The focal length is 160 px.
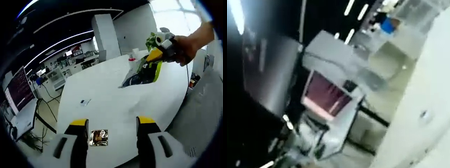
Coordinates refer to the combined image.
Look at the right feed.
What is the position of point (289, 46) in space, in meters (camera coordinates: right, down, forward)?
(-0.184, -0.148, 0.586)

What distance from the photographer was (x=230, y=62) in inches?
90.77

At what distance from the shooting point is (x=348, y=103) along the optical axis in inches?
28.68

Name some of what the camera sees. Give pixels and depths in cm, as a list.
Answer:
- monitor (326,95): 78.0 cm
- bag (402,160): 35.8 cm

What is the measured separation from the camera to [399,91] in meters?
2.801

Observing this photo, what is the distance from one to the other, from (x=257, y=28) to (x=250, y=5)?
212.2cm

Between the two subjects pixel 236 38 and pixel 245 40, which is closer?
pixel 245 40

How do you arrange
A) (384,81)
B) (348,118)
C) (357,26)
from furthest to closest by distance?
(357,26), (384,81), (348,118)

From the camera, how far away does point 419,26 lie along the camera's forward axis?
1.719 meters

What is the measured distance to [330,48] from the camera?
462.7 centimetres

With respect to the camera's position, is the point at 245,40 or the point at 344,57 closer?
the point at 245,40

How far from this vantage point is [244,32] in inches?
25.43

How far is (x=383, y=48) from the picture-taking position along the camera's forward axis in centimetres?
340.4

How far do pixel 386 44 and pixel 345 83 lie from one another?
5.479 ft

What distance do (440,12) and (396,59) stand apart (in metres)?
2.064

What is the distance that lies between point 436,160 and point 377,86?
3829mm

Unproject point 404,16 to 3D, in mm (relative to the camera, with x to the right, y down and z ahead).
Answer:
(729, -843, 1706)

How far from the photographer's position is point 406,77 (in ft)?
9.458
